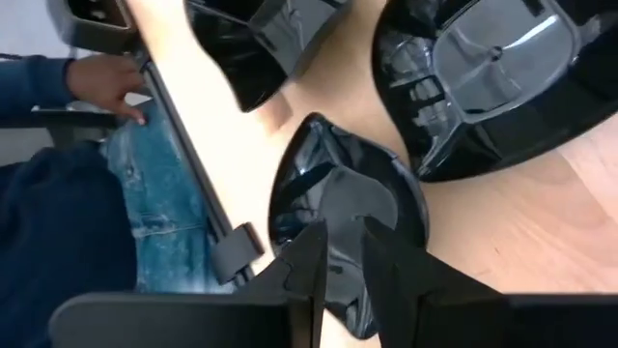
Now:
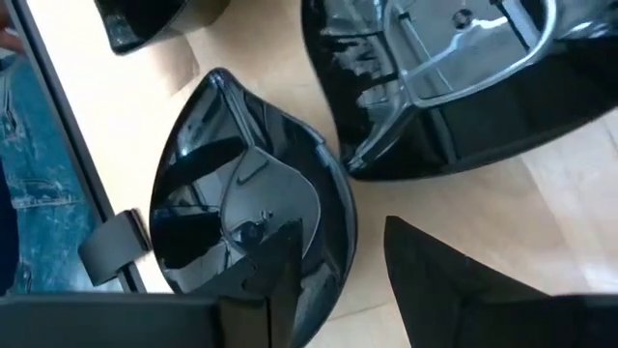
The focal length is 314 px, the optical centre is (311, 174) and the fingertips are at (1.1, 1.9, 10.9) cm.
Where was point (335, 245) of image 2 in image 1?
[410, 235]
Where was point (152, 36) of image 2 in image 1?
[267, 97]
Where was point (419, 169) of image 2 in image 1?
[473, 169]
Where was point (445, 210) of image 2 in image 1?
[501, 200]
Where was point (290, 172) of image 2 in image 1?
[370, 182]
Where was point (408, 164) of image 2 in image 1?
[464, 167]
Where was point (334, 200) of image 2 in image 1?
[409, 200]
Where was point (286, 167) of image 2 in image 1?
[367, 179]
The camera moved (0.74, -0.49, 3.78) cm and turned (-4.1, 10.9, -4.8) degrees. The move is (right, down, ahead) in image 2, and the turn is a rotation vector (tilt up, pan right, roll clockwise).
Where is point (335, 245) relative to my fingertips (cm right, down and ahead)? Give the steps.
Same point in image 1: (410, 235)
Lens distortion: small
Corrected for the turn = (410, 235) rotated by (4.1, -10.9, 4.8) degrees = (342, 215)
Shift in y = 215 - 245 = -30 px
Pixels from centre = 215 - 174 = 41 px
Depth = (focal length · move down - pixels from centre · move ahead) / shift = (314 · (-0.49) - 41 · 3.78) / (-30) = (-153.86 - 154.98) / (-30) = -308.84 / (-30) = 10.3 cm
Right of the camera = (x - centre x) · depth / focal length = (335 - 311) · 10.3 / 314 = 0.8 cm
Down from the camera = (y - centre y) · depth / focal length = (245 - 174) · 10.3 / 314 = 2.3 cm
Offset = (right, down, depth) - fingertips = (0.8, 2.3, 10.3) - (1.1, 1.9, 10.9) = (-0.3, 0.4, -0.6) cm
Between the fingers? yes
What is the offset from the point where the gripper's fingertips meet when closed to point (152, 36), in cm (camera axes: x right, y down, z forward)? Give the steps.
Same point in image 1: (267, 97)
Lens distortion: small
Corrected for the turn = (267, 97) rotated by (4.1, -10.9, 4.8) degrees = (210, 62)
Shift in x = 210 - 152 = 58 px
Pixels from centre = 210 - 311 = -101 px
Depth = (focal length · move right - pixels from centre · move ahead) / shift = (314 · 0.74 - (-101) · 3.78) / 58 = (232.36 - (-381.78)) / 58 = 614.14 / 58 = 10.6 cm
Right of the camera = (x - centre x) · depth / focal length = (152 - 311) · 10.6 / 314 = -5.4 cm
Down from the camera = (y - centre y) · depth / focal length = (36 - 174) · 10.6 / 314 = -4.7 cm
Offset = (right, down, depth) - fingertips = (-5.4, -4.7, 10.6) - (1.1, 1.9, 10.9) = (-6.5, -6.6, -0.3) cm
Between the fingers? no
